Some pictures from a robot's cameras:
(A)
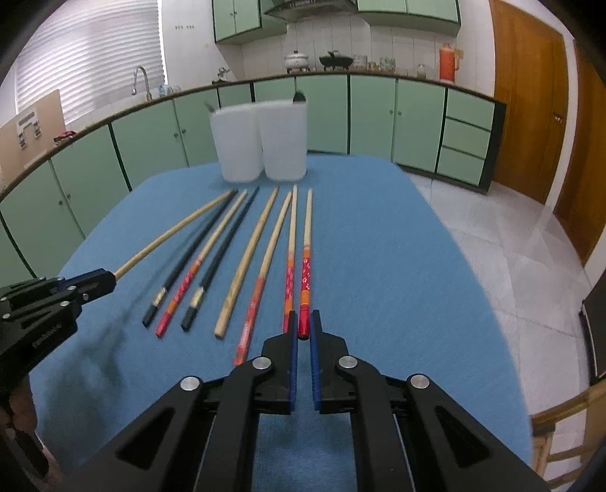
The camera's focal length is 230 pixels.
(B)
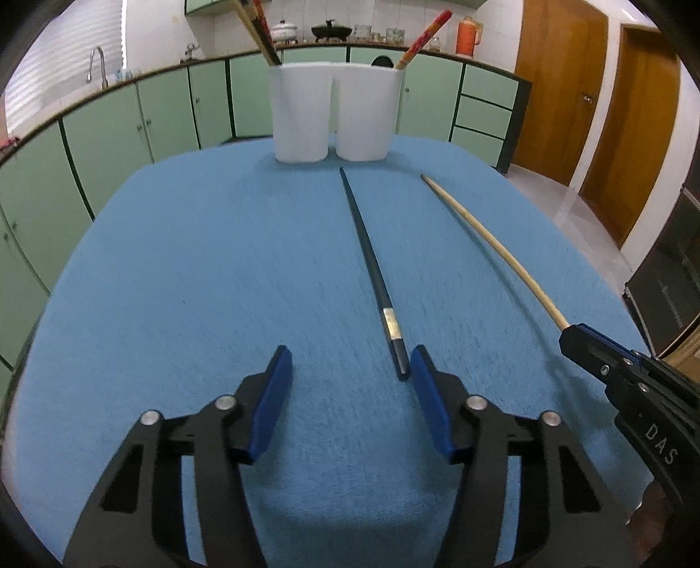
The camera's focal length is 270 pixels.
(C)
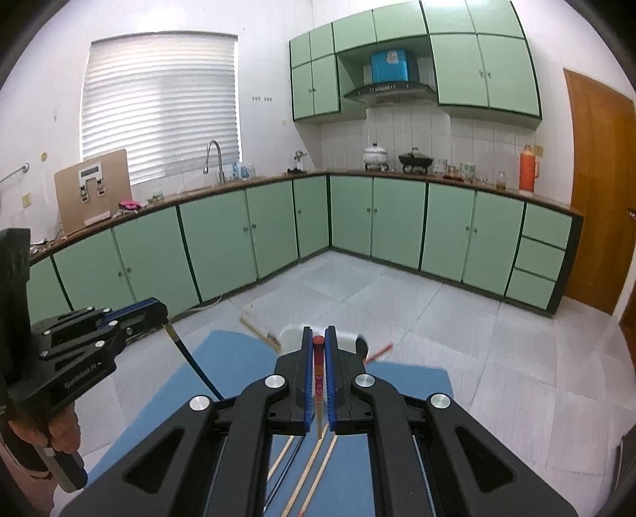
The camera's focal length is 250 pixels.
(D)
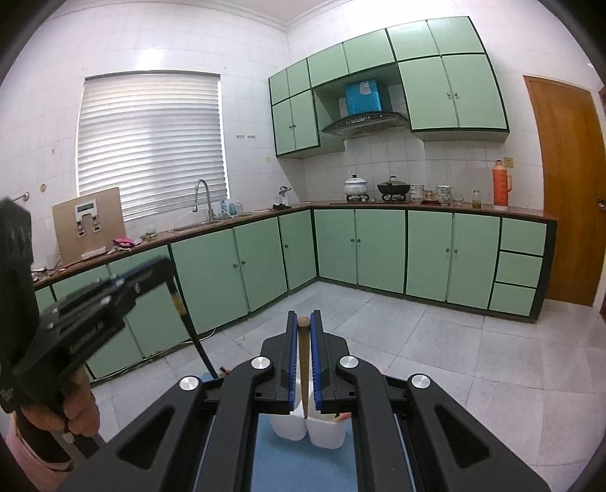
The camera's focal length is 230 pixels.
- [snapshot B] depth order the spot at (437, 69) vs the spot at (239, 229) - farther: The spot at (437, 69)
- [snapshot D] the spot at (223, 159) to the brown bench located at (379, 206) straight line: 1.504 metres
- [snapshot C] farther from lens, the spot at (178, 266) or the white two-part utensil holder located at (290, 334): The spot at (178, 266)
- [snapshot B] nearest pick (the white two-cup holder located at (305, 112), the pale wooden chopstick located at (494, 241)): The pale wooden chopstick
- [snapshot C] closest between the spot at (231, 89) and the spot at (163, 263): The spot at (163, 263)
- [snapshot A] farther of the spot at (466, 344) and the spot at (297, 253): The spot at (297, 253)
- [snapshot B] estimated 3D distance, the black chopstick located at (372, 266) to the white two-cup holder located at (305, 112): 0.199 metres
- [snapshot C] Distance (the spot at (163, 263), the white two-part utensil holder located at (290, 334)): 1.250 metres
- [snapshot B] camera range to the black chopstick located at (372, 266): 0.174 metres
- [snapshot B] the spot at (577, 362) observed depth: 0.107 metres
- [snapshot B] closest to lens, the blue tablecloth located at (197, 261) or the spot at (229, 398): The spot at (229, 398)
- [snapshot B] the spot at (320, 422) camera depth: 0.109 metres
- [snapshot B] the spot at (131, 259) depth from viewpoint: 0.173 metres
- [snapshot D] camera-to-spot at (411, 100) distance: 1.318 metres
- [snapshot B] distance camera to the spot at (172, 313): 0.143 metres
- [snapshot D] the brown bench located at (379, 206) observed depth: 1.728 metres
